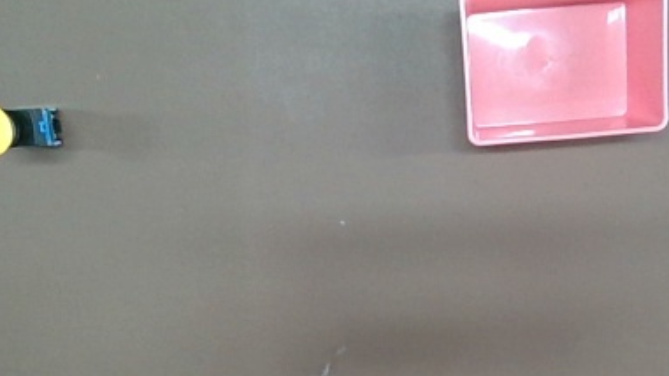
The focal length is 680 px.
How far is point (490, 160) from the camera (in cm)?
56.4
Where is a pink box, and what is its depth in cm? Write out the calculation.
Location: (564, 53)
Endpoints: (464, 66), (666, 50)
Apparent span = √((666 - 464)² + (66 - 50)²) = 203 px
Physical span ≈ 15.2 cm
Depth = focal length · physical span / apparent span = 680 · 15.2 / 203 = 50.9 cm
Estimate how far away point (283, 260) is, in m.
0.584
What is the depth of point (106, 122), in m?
0.557
